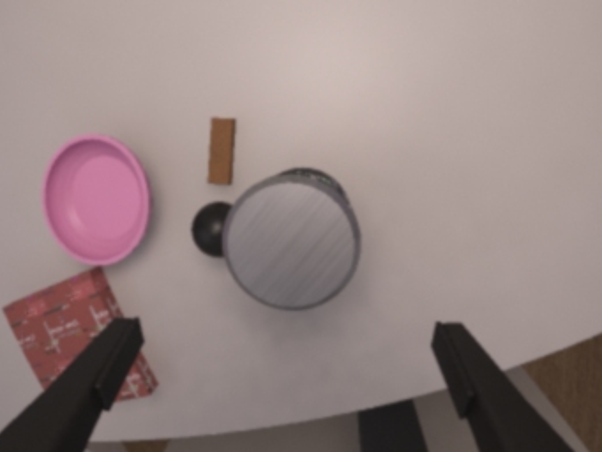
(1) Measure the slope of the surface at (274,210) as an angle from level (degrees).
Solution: 0 deg
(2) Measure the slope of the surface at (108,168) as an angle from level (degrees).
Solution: 0 deg
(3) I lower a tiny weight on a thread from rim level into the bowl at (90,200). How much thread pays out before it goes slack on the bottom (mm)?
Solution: 23 millimeters
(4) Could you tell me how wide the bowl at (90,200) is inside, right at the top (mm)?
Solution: 99 millimeters
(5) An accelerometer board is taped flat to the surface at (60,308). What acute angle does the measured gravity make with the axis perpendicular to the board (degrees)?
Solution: 0 deg
